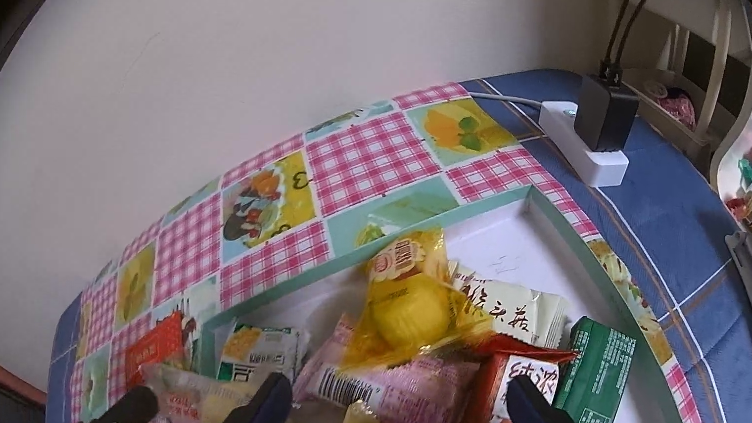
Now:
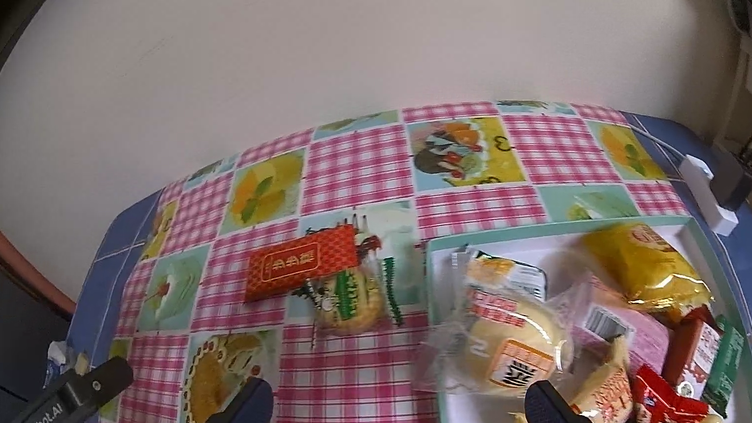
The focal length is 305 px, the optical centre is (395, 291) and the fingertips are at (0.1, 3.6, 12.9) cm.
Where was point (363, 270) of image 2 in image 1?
[185, 354]
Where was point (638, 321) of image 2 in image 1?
[388, 377]
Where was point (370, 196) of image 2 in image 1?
[192, 278]
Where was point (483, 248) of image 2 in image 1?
[247, 318]
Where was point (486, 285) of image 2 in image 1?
[236, 361]
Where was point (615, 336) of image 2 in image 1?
[352, 401]
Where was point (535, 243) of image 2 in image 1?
[310, 291]
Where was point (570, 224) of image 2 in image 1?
[343, 257]
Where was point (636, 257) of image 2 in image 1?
[372, 295]
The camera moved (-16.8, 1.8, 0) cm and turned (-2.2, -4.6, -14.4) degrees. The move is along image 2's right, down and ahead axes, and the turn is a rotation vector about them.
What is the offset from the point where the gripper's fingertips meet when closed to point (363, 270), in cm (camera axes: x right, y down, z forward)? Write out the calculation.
Match in image 1: (185, 354)
Lens distortion: too large to triangulate
Depth by eye ≈ 23.8 cm
Right of the camera = (x - centre x) * depth / focal length = (363 - 395) * 23.8 / 305 = -2.5 cm
Down from the camera = (y - centre y) * depth / focal length = (270 - 291) * 23.8 / 305 = -1.6 cm
Offset = (right, down, depth) - fingertips = (-2.5, -1.6, 23.8) - (0.1, 3.6, 12.9) = (-2.6, -5.2, 10.9) cm
Would the fingertips close on that exact spot? no
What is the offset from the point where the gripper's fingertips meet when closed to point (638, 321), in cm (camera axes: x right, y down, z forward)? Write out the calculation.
Match in image 1: (388, 377)
Lens distortion: too large to triangulate
Depth by eye ≈ 15.9 cm
Right of the camera ≈ 16.6 cm
Down from the camera ≈ 2.1 cm
Offset = (right, down, depth) - fingertips = (16.6, 2.1, 15.9) - (0.1, 3.6, 12.9) = (16.5, -1.5, 3.0) cm
Would the fingertips close on that exact spot? no
